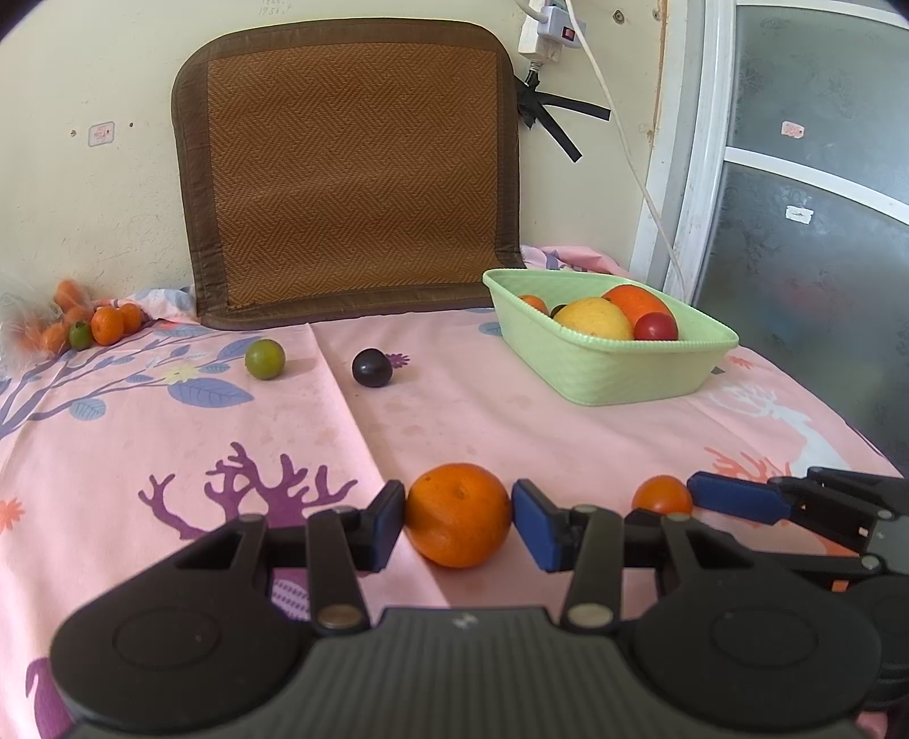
gripper aperture needed for the orange?

3.6 centimeters

What's the camera's distance to the orange?

13.1 centimeters

How wide is the dark plum where the fingers would close on it?

2.6 centimeters

Depth estimate for the green fruit, please.

24.9 centimeters

Work out which of the woven brown mat and the dark plum is closer to the camera.

the dark plum

